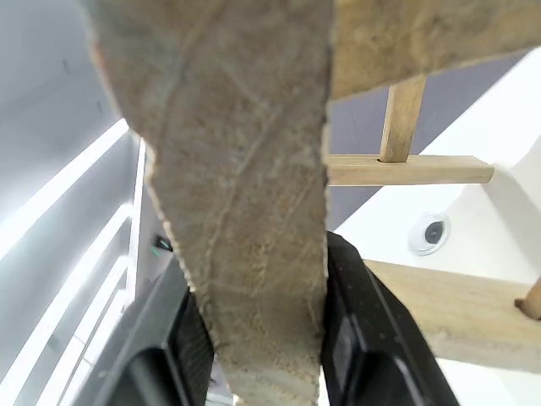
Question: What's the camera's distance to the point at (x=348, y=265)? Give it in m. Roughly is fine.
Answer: around 0.07 m

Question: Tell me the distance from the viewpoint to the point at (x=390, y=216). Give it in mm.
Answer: around 391 mm

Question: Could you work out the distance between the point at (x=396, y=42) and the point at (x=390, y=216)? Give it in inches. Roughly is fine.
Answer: around 15 in

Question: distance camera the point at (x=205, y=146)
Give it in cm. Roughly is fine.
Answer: around 5 cm

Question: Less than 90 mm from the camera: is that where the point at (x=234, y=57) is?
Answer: yes

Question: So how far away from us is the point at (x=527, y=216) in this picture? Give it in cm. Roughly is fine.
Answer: around 22 cm

